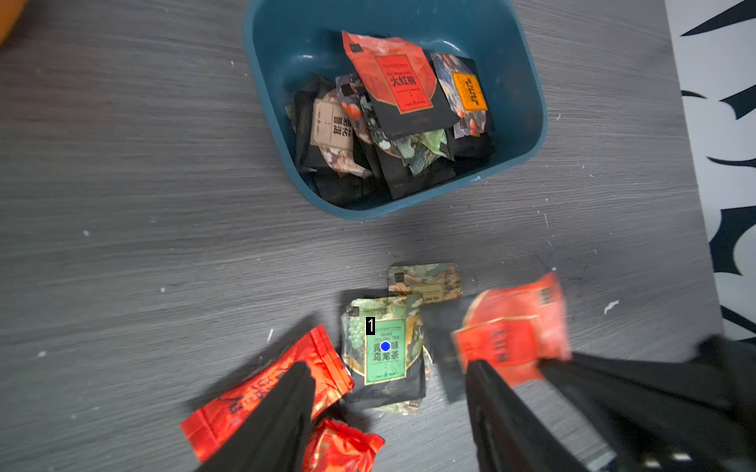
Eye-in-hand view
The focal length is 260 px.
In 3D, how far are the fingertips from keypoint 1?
143mm
